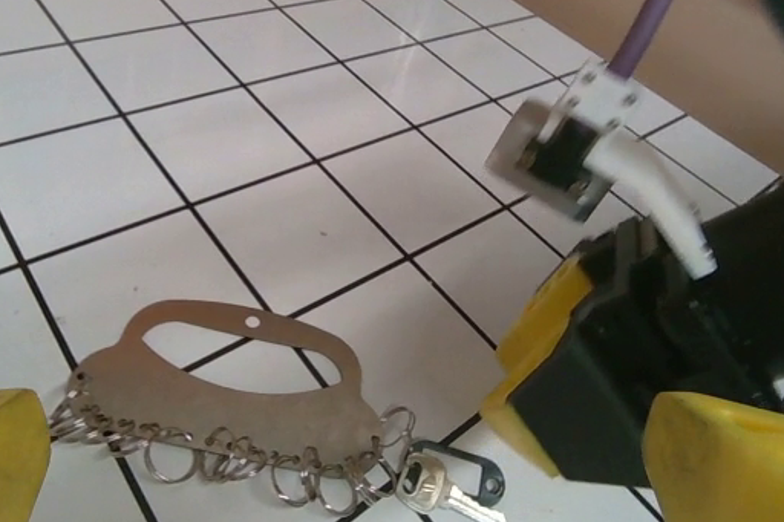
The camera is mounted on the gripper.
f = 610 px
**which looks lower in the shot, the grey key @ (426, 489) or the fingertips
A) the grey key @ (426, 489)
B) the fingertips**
A

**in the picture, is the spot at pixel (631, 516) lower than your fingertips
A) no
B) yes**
B

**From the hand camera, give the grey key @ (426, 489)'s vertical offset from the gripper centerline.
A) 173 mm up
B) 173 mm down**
B

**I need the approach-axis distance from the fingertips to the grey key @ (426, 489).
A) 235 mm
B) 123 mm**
B

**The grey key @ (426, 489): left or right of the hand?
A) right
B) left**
A

